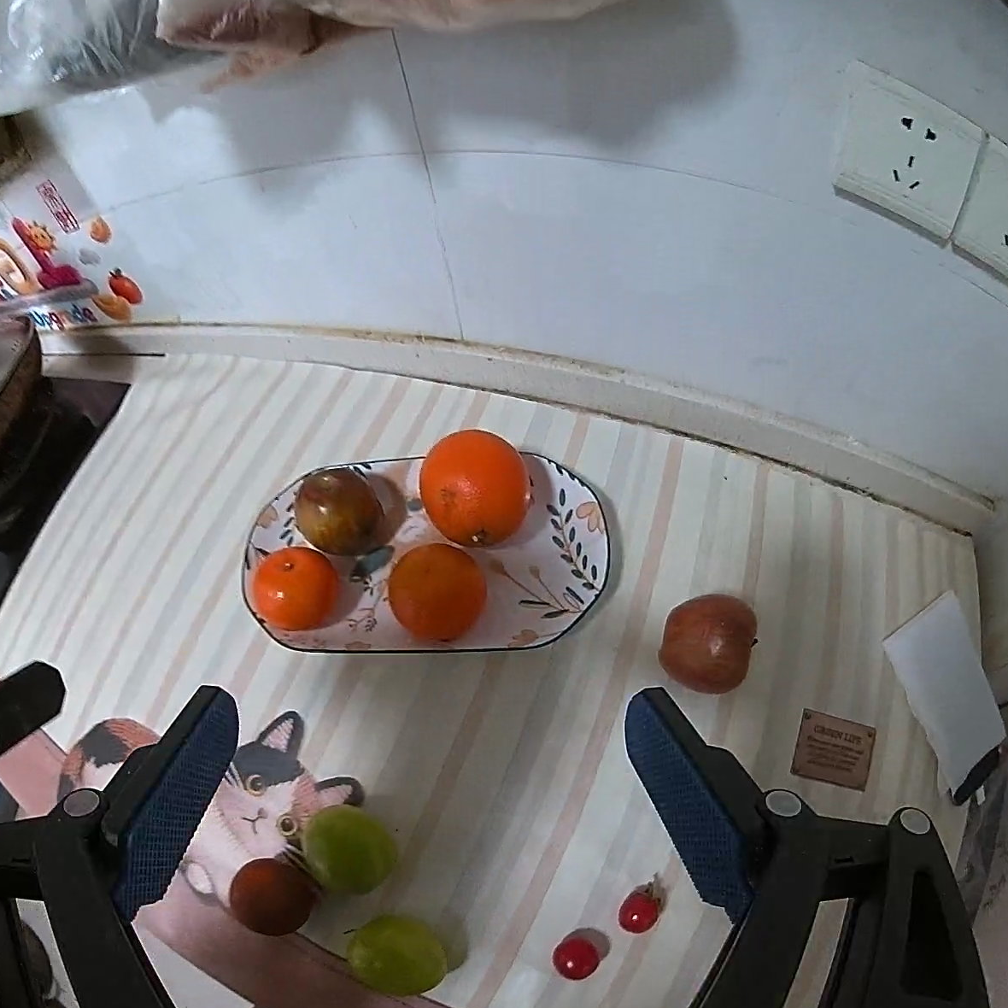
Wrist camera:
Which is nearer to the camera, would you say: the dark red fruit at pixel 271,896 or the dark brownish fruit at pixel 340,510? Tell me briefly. the dark red fruit
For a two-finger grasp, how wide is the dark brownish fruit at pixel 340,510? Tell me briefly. Close to 2.6 inches.
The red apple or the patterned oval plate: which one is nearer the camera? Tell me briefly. The red apple is closer.
